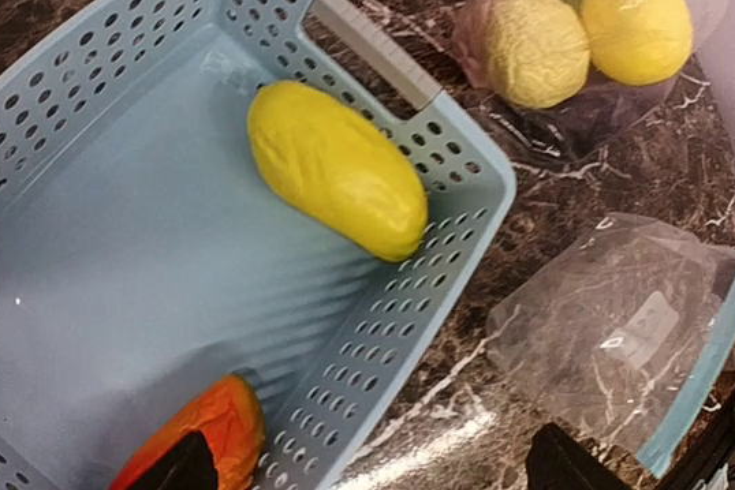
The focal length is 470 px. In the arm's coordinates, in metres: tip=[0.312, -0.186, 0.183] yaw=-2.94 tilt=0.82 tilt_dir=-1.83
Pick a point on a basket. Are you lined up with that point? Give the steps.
Basket: at (123, 266)
Going straight down, the gripper lands at: (253, 396)
Offset right in the picture: about -0.068 m
Offset up in the picture: about 0.063 m
Picture right, in the arm's axes = (cos(yaw), sin(yaw)) = (cos(-2.94), sin(-2.94)) = (-0.980, -0.200)
Picture up, in the arm's axes = (-sin(yaw), cos(yaw)) = (0.200, -0.980)
Move = offset right * picture right + offset up * picture up = -0.068 * (-0.980, -0.200) + 0.063 * (0.200, -0.980) = (0.079, -0.048) m
New position = tip + move = (0.312, -0.186) + (0.079, -0.048) = (0.391, -0.234) m
Length of the move = sqrt(0.079^2 + (-0.048)^2) = 0.092 m
Lined up (within 0.02 m)? 0.092 >= 0.02, so no
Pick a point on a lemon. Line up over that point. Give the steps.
Lemon: at (634, 11)
Going straight down, the gripper lands at: (253, 396)
Offset right in the picture: about 0.176 m
Offset up in the picture: about 0.198 m
Picture right, in the arm's axes = (cos(yaw), sin(yaw)) = (cos(-2.94), sin(-2.94)) = (-0.980, -0.200)
Picture up, in the arm's axes = (-sin(yaw), cos(yaw)) = (0.200, -0.980)
Move = offset right * picture right + offset up * picture up = 0.176 * (-0.980, -0.200) + 0.198 * (0.200, -0.980) = (-0.133, -0.229) m
New position = tip + move = (0.312, -0.186) + (-0.133, -0.229) = (0.179, -0.415) m
Length of the move = sqrt((-0.133)^2 + (-0.229)^2) = 0.265 m
Lined up already (within 0.02 m)? 0.265 >= 0.02, so no
